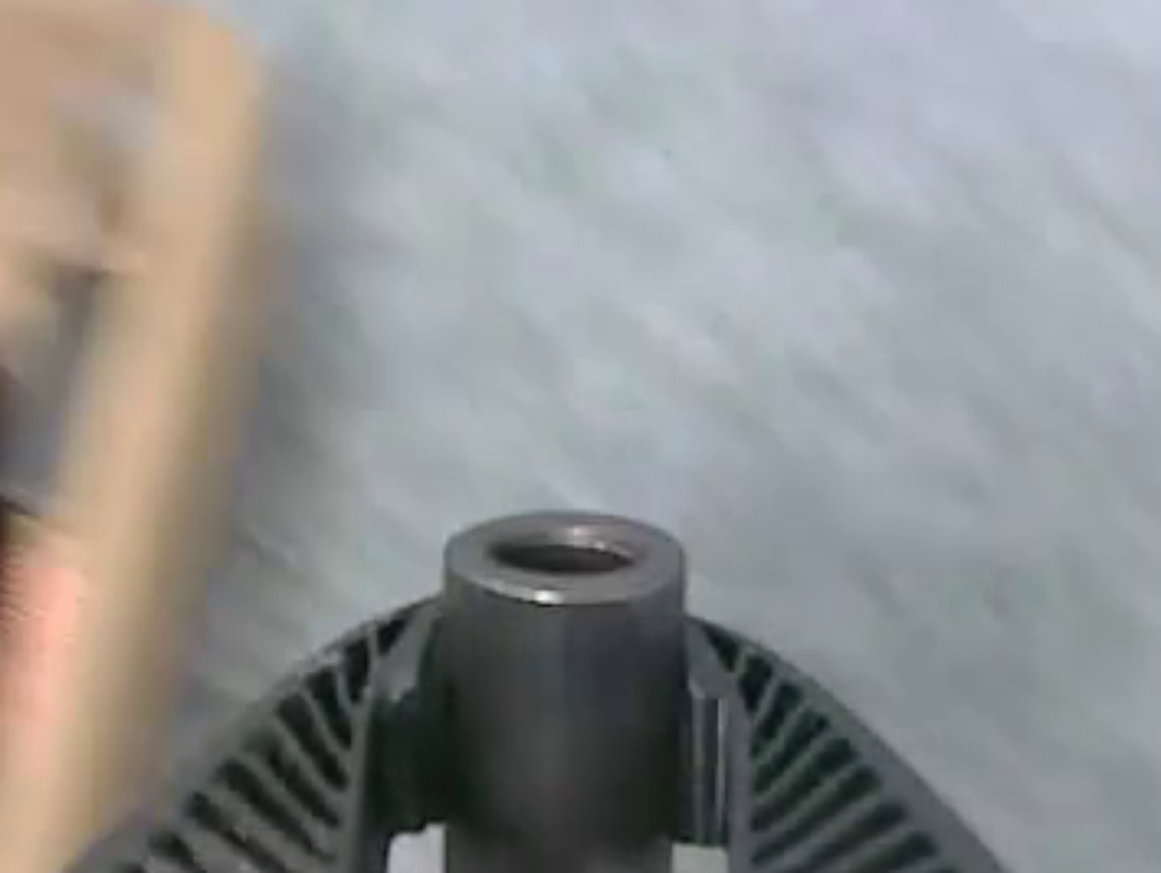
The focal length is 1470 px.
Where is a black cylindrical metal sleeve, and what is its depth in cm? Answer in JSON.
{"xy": [555, 654], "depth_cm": 11.3}
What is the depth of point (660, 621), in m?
0.117
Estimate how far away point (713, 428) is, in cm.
23.4
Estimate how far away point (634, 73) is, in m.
0.263
